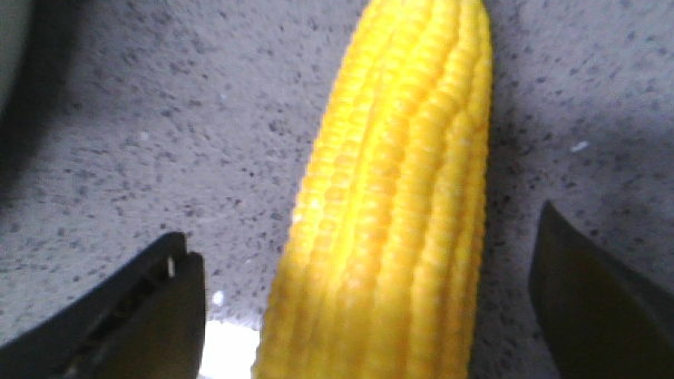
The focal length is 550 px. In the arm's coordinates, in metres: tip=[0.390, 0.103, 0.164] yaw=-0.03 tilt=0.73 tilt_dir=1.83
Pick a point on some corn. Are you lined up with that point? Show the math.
Corn: pixel (401, 176)
Spot straight below the gripper: (375, 270)
Gap right in the image ≈ 0.006 m
Gap up in the image ≈ 0.022 m
Image right, in the arm's axes = (cos(yaw), sin(yaw)) = (cos(-0.03), sin(-0.03)) = (1.000, -0.030)
Image up, in the arm's axes = (-sin(yaw), cos(yaw)) = (0.030, 1.000)
Move = gap right · image right + gap up · image up = 0.006 · (1.000, -0.030) + 0.022 · (0.030, 1.000) = (0.007, 0.022) m
New position = tip + move = (0.390, 0.103) + (0.007, 0.022) = (0.397, 0.125) m
Distance to move = √(0.007² + 0.022²) = 0.023 m
Lined up (within 0.02 m)? 0.023 ≥ 0.02, so no
